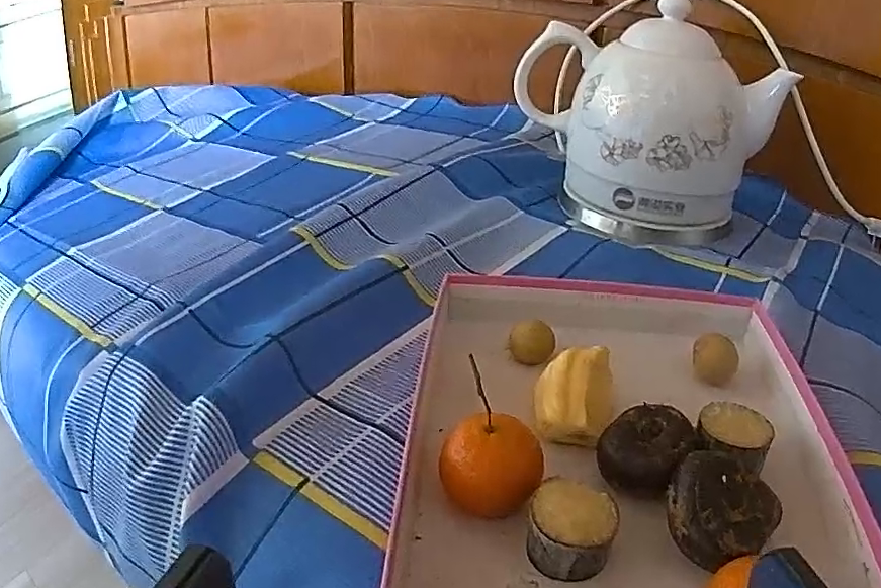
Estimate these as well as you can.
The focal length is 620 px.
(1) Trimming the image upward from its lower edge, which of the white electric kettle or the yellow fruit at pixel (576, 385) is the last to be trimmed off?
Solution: The white electric kettle
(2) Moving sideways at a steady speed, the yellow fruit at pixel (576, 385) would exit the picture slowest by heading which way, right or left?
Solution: Left
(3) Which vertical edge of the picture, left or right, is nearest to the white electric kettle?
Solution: Right
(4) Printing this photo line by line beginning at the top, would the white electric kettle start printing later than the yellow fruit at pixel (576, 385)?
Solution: No
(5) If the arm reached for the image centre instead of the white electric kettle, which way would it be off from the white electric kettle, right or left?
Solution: Left
